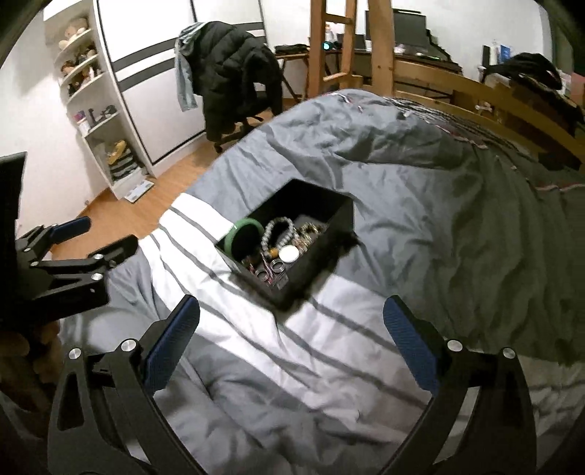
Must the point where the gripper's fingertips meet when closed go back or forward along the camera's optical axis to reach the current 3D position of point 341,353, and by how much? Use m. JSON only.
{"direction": "forward", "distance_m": 0.106}

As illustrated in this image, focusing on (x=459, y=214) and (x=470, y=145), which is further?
(x=470, y=145)

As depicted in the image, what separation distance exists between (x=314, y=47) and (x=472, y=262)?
0.739 metres

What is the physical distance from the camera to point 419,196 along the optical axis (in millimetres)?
361

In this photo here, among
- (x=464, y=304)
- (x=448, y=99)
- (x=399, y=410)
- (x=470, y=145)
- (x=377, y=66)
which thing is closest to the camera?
(x=399, y=410)

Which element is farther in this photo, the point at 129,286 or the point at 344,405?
the point at 129,286

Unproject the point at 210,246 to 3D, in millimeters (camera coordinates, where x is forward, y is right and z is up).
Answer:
(363, -138, -16)

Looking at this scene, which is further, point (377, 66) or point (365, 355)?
point (377, 66)

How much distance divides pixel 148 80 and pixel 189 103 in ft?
2.270

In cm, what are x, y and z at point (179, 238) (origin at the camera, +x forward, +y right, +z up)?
(39.4, -21.4, -0.2)

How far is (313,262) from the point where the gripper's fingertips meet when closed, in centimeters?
16.0

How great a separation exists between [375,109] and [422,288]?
407 mm

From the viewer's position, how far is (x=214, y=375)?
221mm

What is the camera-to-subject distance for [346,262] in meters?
0.309

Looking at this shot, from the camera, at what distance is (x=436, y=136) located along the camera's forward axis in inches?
15.50

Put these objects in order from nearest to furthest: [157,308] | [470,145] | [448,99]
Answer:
[157,308]
[470,145]
[448,99]

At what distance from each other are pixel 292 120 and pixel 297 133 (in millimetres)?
59

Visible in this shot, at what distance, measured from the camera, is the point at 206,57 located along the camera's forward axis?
0.969 metres

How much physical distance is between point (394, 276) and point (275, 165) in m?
0.341

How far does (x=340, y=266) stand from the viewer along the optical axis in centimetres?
30.6

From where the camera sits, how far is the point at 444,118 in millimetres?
626

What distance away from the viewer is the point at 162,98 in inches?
56.97

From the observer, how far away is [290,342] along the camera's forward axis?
249 millimetres

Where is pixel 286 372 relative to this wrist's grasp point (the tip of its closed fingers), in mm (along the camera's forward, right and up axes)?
(95, -8, -117)

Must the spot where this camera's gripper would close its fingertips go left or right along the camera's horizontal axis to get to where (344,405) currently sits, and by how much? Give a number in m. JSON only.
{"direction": "right", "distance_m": 0.056}

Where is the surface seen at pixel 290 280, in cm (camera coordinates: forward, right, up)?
(26.3, -0.3, -5.1)

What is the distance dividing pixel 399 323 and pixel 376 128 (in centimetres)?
43.6
